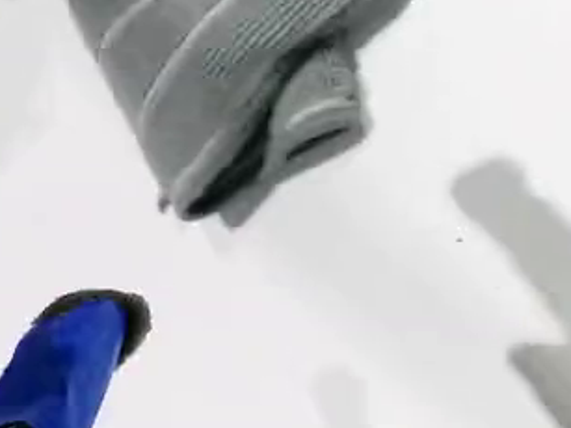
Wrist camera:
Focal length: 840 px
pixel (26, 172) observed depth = 385 mm
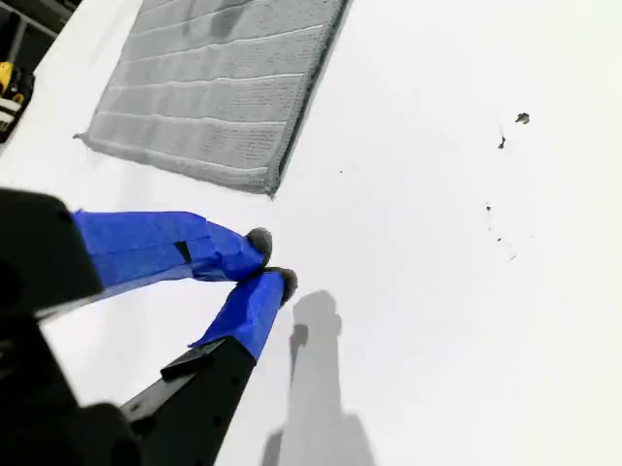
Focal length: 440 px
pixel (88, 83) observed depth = 493 mm
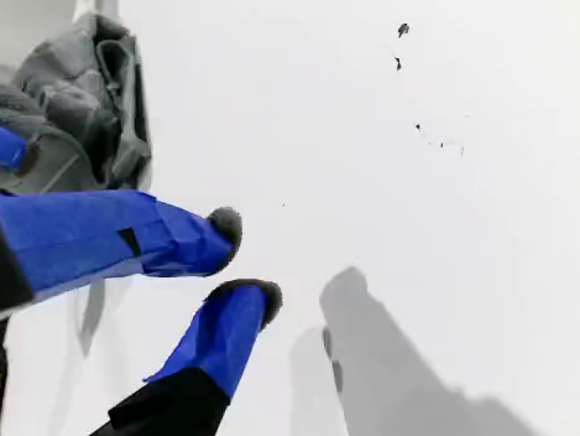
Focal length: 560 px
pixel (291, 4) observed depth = 206 mm
